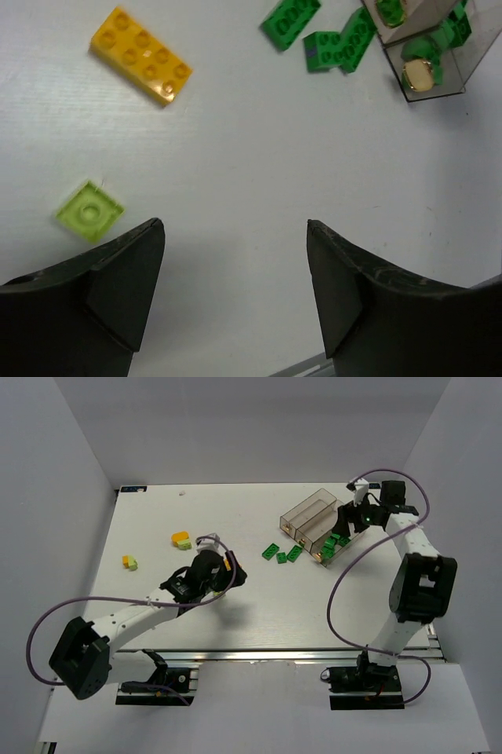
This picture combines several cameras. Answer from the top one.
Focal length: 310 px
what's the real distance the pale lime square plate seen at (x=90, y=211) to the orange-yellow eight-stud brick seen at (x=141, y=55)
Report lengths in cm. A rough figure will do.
11 centimeters
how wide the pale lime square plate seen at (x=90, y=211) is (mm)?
32 millimeters
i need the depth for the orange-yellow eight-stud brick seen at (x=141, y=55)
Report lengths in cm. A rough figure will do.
21 centimeters
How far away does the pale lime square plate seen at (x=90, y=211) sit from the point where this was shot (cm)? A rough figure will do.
20 centimeters
